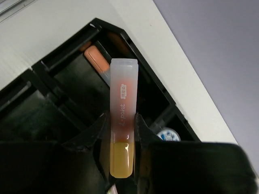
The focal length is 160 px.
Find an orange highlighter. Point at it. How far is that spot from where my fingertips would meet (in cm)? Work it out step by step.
Where the fingertips would meet: at (123, 116), depth ≈ 14.9 cm
Orange highlighter: at (123, 93), depth ≈ 13.9 cm
Ahead = object depth − fingertip depth = 13.9 − 14.9 = -1.0 cm
Right of the fingertips ≈ 0.1 cm
Down from the fingertips ≈ -2.1 cm
Distance = √(ahead² + right² + down²) = √((-1.0)² + 0.1² + (-2.1)²) = 2.3 cm
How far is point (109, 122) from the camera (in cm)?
12.8
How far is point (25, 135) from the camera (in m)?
0.24
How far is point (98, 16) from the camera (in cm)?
27.4
